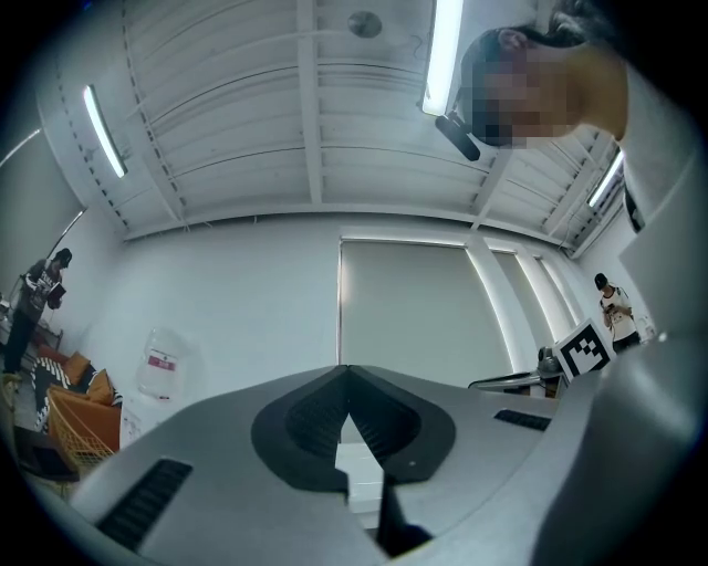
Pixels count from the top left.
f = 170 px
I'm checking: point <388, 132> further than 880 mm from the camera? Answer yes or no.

yes

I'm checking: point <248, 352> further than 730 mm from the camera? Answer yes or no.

yes

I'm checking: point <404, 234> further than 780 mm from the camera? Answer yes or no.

yes

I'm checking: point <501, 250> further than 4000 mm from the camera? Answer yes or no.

no

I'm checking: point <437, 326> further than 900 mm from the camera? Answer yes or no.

yes

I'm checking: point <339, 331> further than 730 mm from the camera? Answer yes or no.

yes

